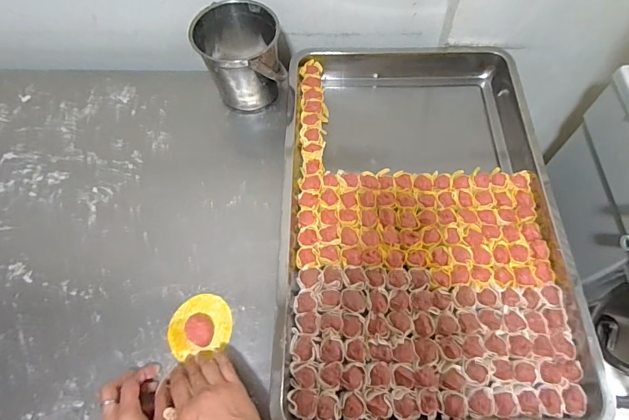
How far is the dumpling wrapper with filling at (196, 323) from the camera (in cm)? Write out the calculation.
Endpoints: (198, 294), (198, 353)
True size ≈ 7.7 cm
Size in pixels = 353 - 294 = 59 px
Focal length ≈ 410 px
Distance from the camera = focal length × true size / size in pixels = 410 × 7.7 / 59 = 53.5 cm
